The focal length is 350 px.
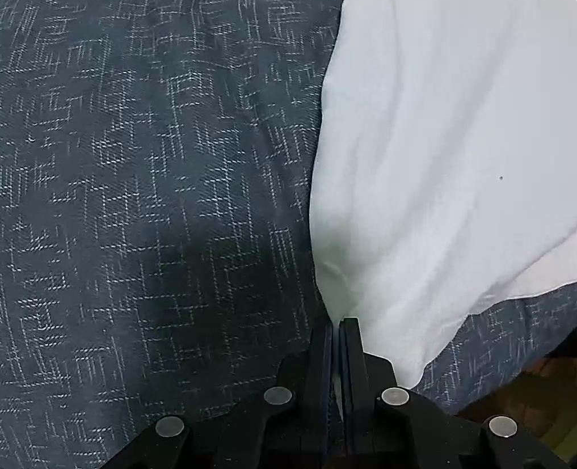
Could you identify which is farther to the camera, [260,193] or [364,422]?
[260,193]

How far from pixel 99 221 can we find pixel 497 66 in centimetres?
25.2

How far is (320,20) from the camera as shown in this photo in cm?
17.7

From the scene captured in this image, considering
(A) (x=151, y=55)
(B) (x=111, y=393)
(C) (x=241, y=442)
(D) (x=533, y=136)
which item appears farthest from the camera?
(D) (x=533, y=136)

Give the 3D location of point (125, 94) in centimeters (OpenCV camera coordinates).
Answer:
(-7.9, -6.5, 14.5)

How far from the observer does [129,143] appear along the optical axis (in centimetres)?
14.2

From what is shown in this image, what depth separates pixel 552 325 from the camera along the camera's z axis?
18.1 cm

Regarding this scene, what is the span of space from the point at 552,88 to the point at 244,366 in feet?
0.96

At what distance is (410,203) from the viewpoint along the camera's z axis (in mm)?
156

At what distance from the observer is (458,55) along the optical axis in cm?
18.0

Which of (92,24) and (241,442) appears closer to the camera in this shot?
(241,442)

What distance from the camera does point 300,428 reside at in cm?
7.2

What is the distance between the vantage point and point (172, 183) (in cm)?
14.5

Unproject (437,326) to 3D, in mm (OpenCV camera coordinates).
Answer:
(67, 43, 146)

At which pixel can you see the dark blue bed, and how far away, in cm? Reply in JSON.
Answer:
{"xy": [76, 130], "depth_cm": 13.6}

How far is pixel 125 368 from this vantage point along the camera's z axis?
129 mm

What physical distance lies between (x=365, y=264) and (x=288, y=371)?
70 millimetres

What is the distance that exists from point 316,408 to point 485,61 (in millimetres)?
226

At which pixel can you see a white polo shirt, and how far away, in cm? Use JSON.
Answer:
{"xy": [474, 102], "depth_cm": 17.7}
